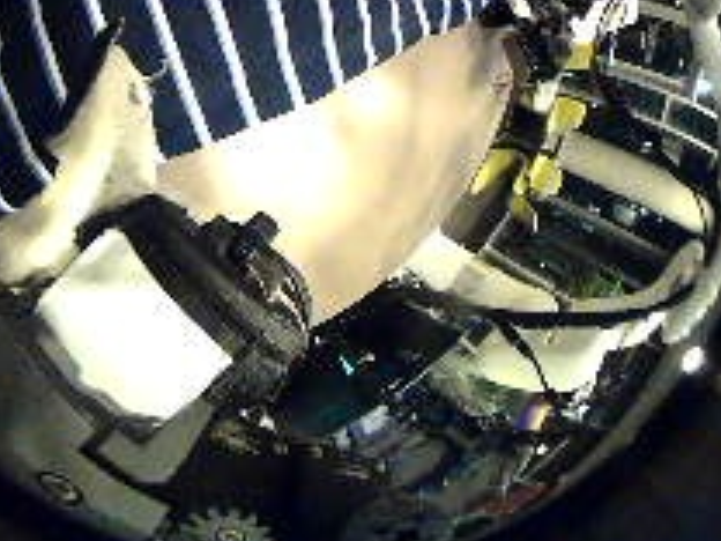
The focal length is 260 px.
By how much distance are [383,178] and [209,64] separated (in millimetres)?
196

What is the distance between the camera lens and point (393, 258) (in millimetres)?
403

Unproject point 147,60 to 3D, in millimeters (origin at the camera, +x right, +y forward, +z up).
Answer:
(-97, 66, 81)

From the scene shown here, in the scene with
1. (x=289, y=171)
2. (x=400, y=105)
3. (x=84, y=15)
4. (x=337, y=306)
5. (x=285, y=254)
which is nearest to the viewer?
(x=84, y=15)

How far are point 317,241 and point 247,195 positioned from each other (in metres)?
0.096

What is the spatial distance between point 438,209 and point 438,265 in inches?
5.53

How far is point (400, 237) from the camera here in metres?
0.373

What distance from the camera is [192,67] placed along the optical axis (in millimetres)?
81

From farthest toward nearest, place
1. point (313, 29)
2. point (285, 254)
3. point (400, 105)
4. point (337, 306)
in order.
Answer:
1. point (337, 306)
2. point (285, 254)
3. point (400, 105)
4. point (313, 29)

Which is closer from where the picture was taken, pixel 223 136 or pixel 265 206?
pixel 223 136

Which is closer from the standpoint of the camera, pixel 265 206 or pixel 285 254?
pixel 265 206

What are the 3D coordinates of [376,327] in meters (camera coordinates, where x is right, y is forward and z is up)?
(0.034, 0.606, -0.121)

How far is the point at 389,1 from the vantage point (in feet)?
0.377

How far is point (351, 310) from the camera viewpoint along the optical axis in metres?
0.618

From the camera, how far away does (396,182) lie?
277 millimetres

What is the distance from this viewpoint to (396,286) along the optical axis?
653 mm

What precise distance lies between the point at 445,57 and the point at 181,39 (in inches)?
9.72

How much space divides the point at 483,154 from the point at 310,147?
0.372 meters

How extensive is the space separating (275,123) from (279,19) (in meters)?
0.066

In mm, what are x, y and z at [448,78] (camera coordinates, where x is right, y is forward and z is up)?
(107, 228, 184)

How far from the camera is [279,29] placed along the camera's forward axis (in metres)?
0.091

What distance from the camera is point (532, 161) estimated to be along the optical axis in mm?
2871

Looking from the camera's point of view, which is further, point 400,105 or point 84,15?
point 400,105
